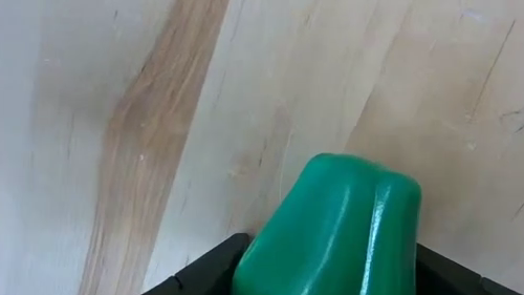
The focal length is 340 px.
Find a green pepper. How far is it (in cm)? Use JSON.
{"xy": [323, 294], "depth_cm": 7.3}
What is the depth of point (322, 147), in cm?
9.0
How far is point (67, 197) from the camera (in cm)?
9.5
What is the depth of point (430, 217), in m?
0.10
